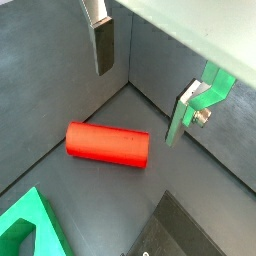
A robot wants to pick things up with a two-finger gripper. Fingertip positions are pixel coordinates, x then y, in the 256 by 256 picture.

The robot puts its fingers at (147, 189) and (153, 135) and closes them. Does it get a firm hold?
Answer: No

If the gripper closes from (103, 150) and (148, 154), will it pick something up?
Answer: No

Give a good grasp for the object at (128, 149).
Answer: [[95, 174], [112, 126]]

